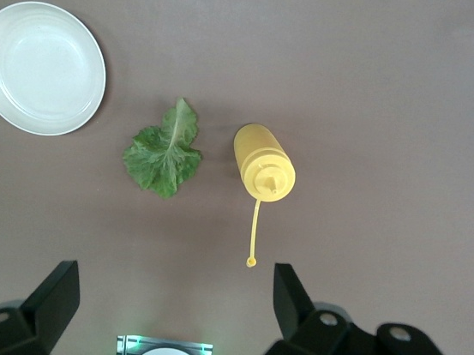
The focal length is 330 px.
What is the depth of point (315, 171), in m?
0.56
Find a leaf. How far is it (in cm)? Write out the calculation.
Position in the image: (160, 159)
Endpoints: (135, 180), (197, 129)
Size in the image = √((197 - 135)² + (180 - 129)²) = 80 px
Actual size ≈ 13.7 cm
Depth = focal length × actual size / size in the image = 330 × 13.7 / 80 = 56.5 cm
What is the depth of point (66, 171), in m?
0.57
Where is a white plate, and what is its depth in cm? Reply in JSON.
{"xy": [39, 59], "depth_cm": 51.3}
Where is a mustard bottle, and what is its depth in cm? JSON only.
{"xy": [267, 171], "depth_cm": 38.5}
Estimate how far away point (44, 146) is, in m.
0.56
